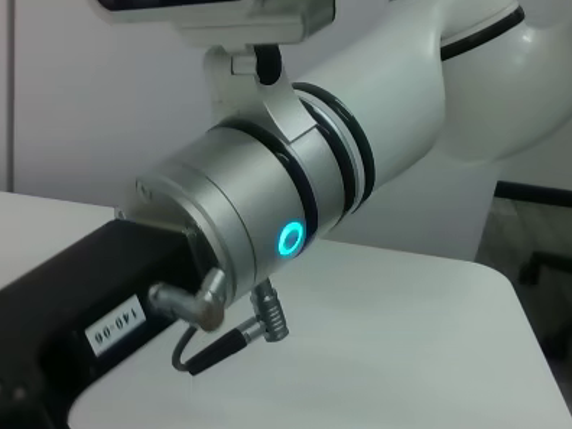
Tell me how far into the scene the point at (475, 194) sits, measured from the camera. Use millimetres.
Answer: It's 710 mm away.
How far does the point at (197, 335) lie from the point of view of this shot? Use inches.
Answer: The point at (197, 335) sits about 20.8 in away.
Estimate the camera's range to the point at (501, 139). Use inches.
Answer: 14.5 in.
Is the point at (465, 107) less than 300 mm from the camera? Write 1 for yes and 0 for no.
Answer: 0
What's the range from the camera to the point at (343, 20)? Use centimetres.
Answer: That's 64.8 cm.
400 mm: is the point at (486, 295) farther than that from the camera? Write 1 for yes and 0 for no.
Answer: 1
